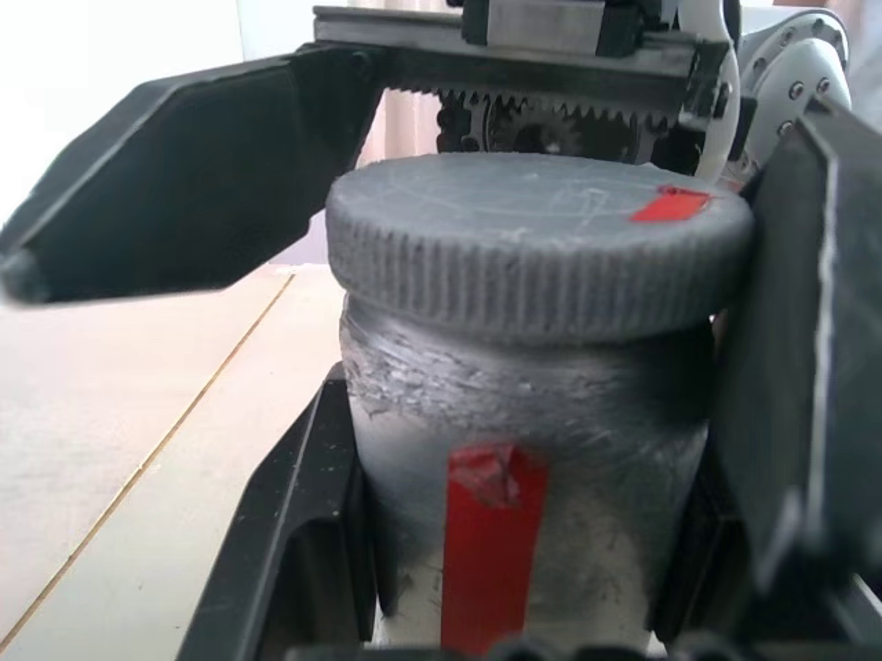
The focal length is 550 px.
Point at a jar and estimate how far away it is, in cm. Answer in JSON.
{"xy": [532, 455], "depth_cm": 5.4}
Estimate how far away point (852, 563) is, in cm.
4.1
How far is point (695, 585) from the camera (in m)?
0.062
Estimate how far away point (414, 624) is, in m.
0.068
